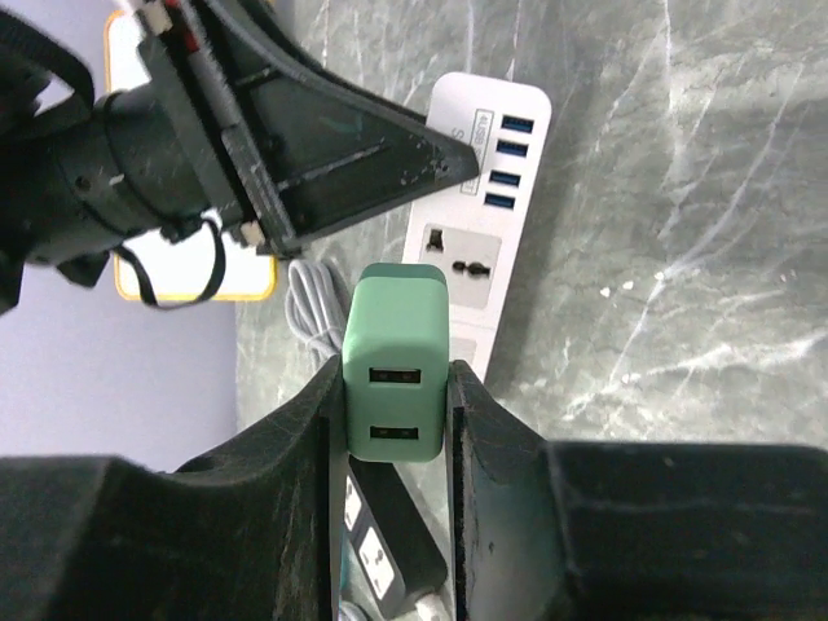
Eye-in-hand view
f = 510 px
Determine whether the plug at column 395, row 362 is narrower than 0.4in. no
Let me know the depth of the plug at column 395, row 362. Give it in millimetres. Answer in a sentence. Measured from the camera, the plug at column 395, row 362 is 126mm away.
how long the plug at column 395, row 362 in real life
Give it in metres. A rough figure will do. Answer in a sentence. The overall length of the plug at column 395, row 362 works out to 0.06m.
